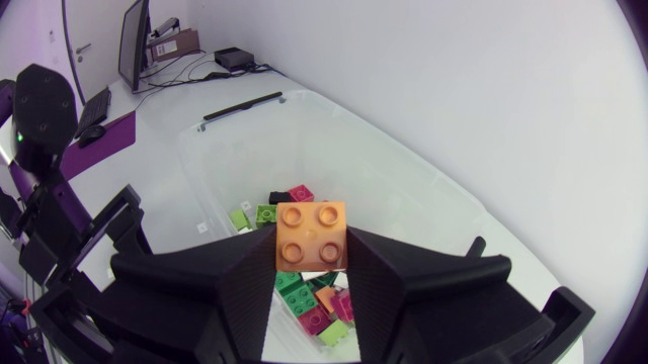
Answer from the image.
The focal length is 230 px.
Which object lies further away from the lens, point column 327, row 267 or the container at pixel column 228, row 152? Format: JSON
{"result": "container at pixel column 228, row 152"}
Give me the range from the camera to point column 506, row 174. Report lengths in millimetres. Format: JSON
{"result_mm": 341}
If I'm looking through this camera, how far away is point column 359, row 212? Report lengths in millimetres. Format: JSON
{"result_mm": 294}
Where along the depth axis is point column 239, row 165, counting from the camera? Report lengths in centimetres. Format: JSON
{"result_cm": 29.8}
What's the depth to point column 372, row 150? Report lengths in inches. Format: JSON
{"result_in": 9.7}
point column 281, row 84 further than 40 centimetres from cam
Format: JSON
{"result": true}
